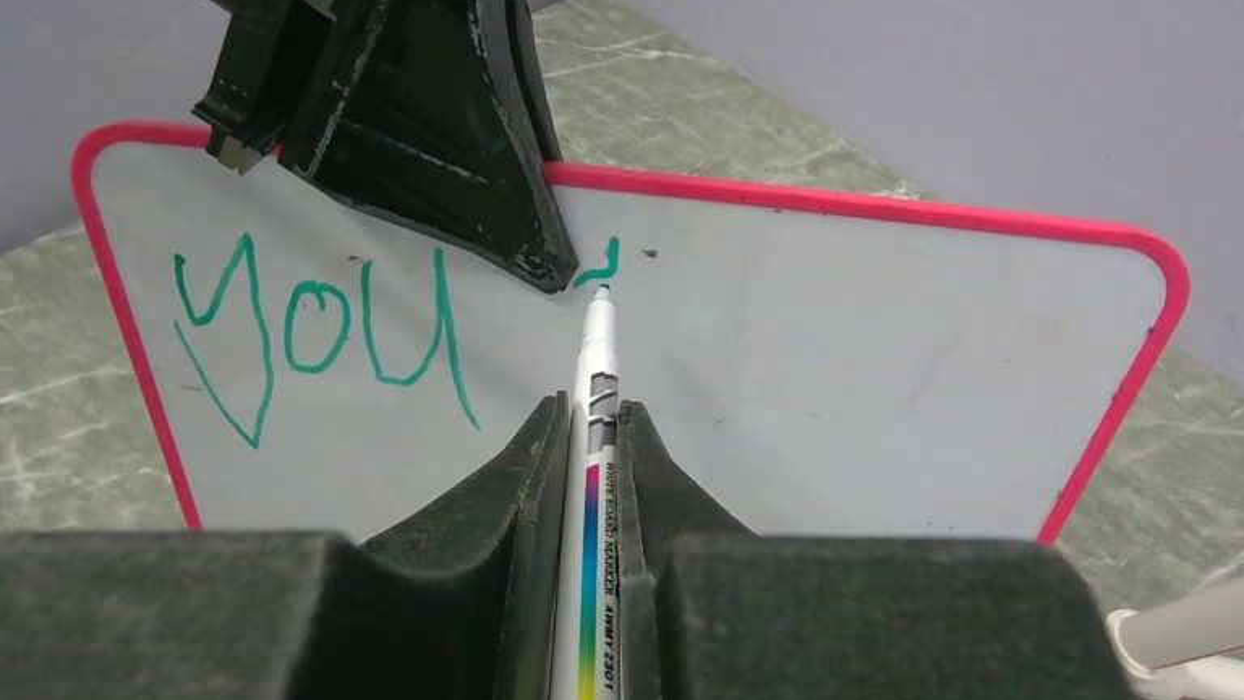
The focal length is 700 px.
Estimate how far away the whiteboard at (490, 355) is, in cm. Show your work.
Actual size ≈ 35.1 cm
Endpoints: (118, 319), (1120, 418)
Apparent size = sqrt((1120 - 118)^2 + (418 - 319)^2) = 1007 px
Depth = focal length * actual size / apparent size = 700 * 35.1 / 1007 = 24.4 cm
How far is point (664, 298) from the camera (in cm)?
22.8
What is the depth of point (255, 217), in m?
0.225
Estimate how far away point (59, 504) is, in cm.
41.9
